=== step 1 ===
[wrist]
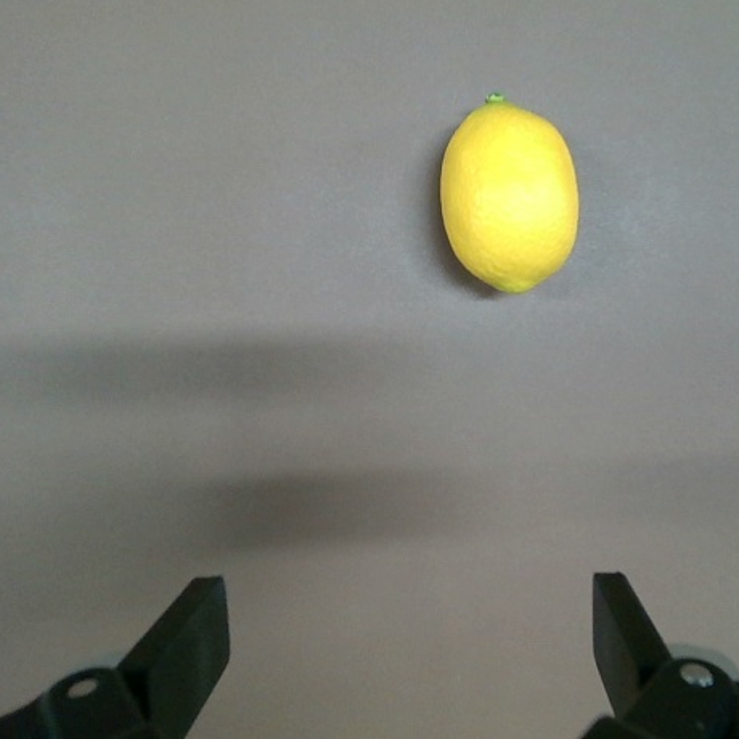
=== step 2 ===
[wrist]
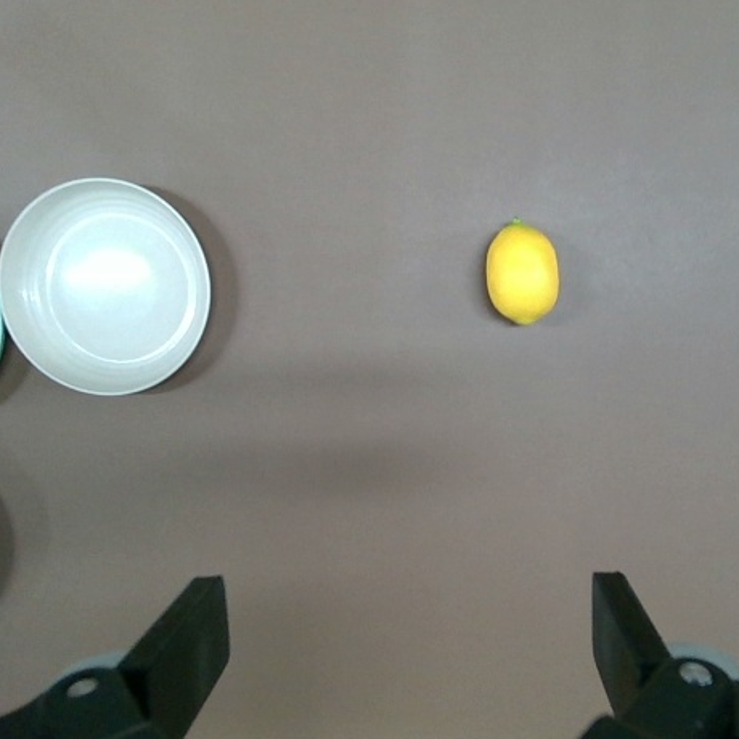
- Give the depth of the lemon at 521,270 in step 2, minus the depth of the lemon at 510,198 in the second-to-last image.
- 27.1 cm
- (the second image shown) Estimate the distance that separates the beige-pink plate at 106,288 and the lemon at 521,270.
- 38.3 cm
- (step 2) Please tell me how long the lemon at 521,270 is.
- 8.7 cm
